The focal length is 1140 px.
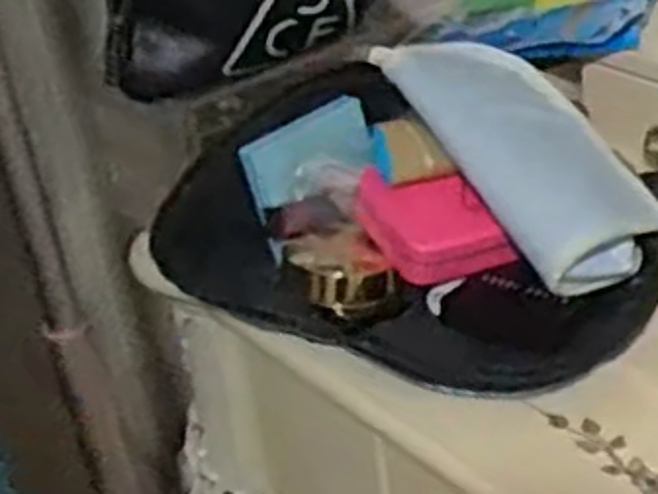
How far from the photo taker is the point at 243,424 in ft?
3.000

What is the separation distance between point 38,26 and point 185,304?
0.231m

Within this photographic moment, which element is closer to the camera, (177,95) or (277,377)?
(177,95)

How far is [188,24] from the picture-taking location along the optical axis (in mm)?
778

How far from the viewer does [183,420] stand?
3.034 feet

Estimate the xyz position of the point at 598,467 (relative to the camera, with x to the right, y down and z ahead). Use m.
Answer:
(0.142, 0.116, 0.595)

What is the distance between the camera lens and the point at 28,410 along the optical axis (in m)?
0.748

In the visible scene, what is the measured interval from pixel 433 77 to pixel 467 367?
0.190 metres

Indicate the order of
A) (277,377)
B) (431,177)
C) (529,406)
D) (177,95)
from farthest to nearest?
(277,377), (177,95), (431,177), (529,406)

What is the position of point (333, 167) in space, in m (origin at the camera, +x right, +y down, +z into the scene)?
(0.003, -0.051, 0.740)

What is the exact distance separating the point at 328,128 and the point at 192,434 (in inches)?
11.74

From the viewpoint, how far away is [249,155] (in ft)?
2.404

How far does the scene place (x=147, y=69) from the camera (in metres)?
0.755

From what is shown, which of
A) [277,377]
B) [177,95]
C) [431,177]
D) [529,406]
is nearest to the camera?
[529,406]

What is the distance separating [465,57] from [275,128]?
0.134 meters

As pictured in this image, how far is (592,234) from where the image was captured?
25.92 inches

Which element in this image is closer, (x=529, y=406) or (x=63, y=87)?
(x=529, y=406)

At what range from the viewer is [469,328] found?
2.213 ft

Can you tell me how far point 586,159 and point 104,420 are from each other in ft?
1.317

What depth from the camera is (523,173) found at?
0.683 meters

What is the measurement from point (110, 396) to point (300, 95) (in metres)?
0.270

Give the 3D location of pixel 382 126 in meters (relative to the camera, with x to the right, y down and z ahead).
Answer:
(0.035, -0.078, 0.738)

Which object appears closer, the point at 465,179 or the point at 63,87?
the point at 465,179
